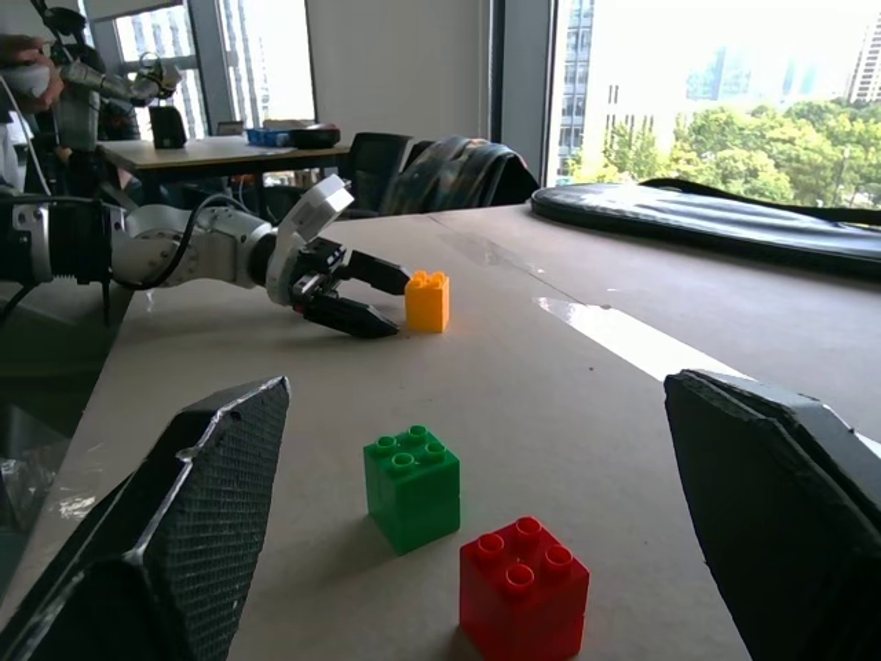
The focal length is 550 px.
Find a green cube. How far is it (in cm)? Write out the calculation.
Location: (410, 488)
Opposite edges: (409, 428), (418, 547)
Size in pixels = sqrt((418 - 409)**2 + (547 - 428)**2) = 119 px
Physical size ~ 5.0 cm
Depth = focal length * physical size / size in pixels = 550 * 5.0 / 119 = 23.1 cm
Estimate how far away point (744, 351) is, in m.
0.374
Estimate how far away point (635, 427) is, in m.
0.298
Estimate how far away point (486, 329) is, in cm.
43.0
